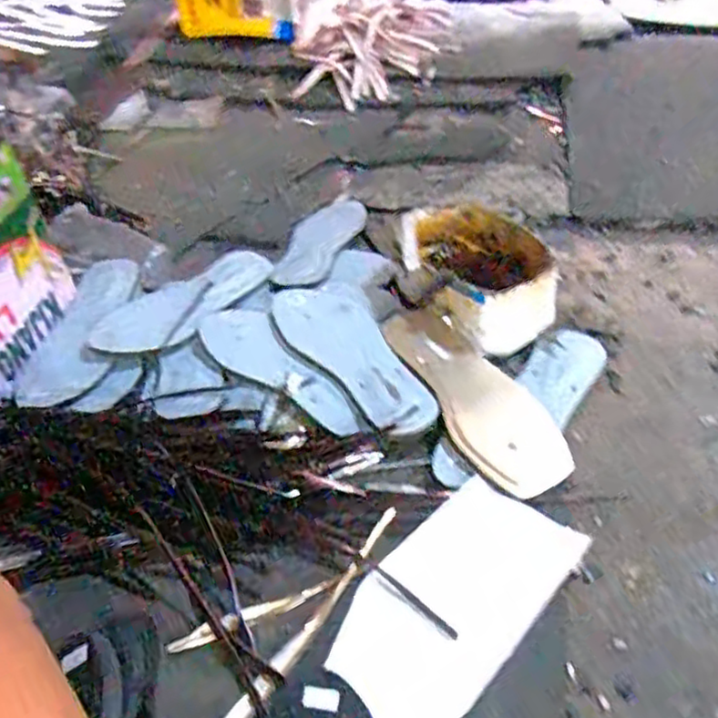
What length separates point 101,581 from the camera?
0.558m

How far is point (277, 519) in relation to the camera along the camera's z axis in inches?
25.48

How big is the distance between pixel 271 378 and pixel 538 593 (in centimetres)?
34.5

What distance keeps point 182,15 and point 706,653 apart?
1.549 meters

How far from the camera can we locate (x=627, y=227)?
3.030ft

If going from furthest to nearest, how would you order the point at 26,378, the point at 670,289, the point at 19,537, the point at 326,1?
the point at 326,1 > the point at 670,289 > the point at 26,378 > the point at 19,537

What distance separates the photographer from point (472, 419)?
0.680m

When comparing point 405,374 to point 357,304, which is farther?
point 357,304

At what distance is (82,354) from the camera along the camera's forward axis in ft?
2.528

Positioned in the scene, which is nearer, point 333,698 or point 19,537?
point 333,698

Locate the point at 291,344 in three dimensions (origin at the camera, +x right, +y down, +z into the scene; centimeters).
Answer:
(-7.5, -1.6, 76.8)

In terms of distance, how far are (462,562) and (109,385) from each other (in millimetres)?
423

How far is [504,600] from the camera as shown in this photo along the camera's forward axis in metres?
0.542

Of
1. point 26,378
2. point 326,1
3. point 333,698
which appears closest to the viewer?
point 333,698

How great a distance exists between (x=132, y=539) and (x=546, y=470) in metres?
0.372

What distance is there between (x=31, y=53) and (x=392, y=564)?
1.447 m

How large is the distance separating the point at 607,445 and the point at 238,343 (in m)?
0.400

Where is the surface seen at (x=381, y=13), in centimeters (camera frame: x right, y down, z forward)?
(4.5, -69.3, 139.1)

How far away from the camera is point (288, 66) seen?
1338mm

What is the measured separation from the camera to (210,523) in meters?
0.630

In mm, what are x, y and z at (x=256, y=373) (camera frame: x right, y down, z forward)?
(-110, 15, 743)

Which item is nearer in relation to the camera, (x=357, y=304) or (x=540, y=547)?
(x=540, y=547)

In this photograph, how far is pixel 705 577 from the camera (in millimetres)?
557
